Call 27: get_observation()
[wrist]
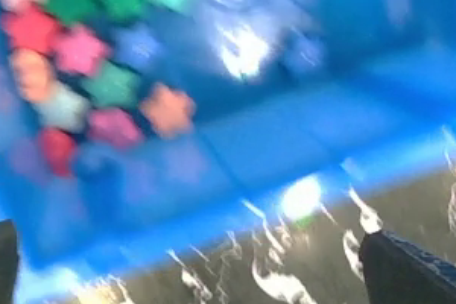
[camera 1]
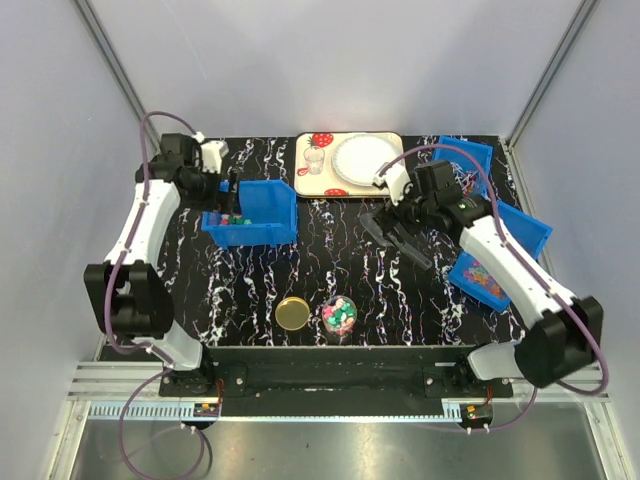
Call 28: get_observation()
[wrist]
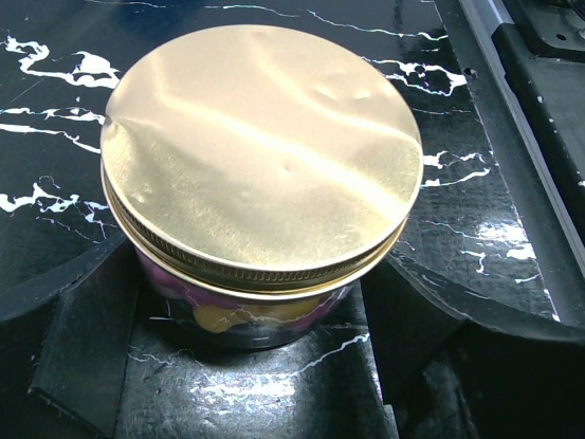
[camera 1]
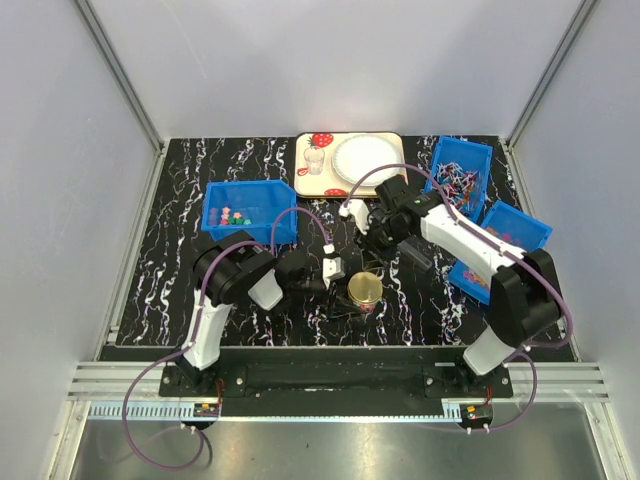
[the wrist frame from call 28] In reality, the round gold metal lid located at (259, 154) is 8cm wide.
